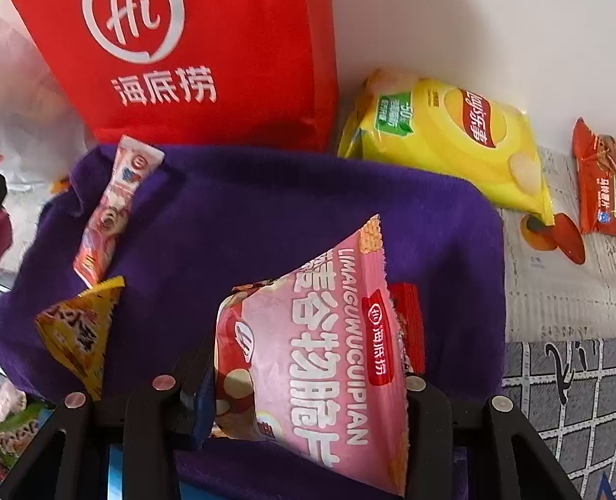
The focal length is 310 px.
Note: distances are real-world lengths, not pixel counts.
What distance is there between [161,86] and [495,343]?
10.30 inches

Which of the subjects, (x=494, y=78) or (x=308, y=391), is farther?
(x=494, y=78)

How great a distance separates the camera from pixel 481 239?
0.17m

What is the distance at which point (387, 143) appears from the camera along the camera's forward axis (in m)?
0.20

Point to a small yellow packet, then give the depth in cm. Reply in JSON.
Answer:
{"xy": [80, 331], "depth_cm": 14.0}

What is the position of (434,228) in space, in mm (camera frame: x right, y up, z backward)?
(84, 14, -190)

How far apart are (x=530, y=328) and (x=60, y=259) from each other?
367mm

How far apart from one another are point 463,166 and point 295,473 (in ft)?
0.73

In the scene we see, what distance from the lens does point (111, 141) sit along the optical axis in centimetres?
23.1

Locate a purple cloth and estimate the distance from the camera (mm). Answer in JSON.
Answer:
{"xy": [283, 206], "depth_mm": 217}

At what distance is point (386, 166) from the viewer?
0.643ft

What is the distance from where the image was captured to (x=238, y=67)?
154mm

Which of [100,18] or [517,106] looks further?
[517,106]

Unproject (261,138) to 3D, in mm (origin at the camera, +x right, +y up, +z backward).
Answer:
(-32, 78, -204)

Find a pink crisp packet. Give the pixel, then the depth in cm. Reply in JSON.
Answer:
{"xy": [312, 356], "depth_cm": 7.3}

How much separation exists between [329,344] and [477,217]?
6.02 inches

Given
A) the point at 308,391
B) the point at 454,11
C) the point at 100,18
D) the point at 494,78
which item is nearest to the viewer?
the point at 308,391

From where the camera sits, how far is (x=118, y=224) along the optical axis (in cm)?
20.0

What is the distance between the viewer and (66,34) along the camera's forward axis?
0.13m

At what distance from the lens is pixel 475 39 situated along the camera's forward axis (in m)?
0.19
